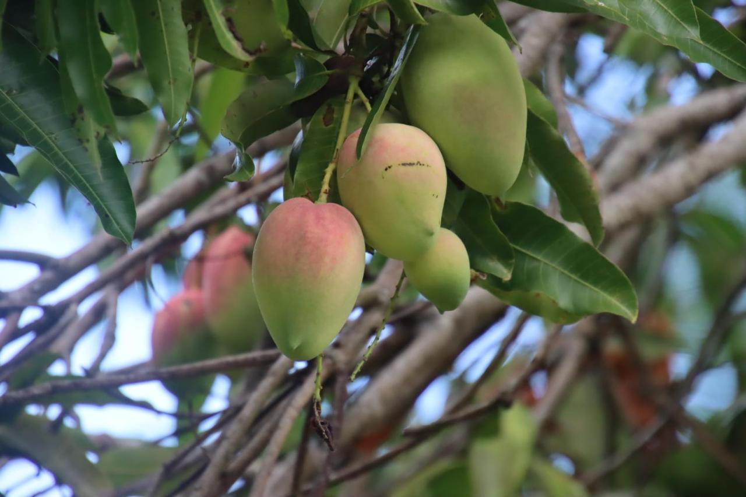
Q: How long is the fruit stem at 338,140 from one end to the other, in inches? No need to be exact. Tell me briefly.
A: I'd say 3 inches.
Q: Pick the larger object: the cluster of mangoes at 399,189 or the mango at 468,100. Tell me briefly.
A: The cluster of mangoes, by longest dimension.
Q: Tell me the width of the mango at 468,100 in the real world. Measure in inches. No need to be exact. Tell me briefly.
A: The mango at 468,100: about 3 inches.
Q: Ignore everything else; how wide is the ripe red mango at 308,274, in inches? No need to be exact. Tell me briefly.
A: roughly 3 inches
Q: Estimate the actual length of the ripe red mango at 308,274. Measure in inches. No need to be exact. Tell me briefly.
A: Estimated 4 inches.
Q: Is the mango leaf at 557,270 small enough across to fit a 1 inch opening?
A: No
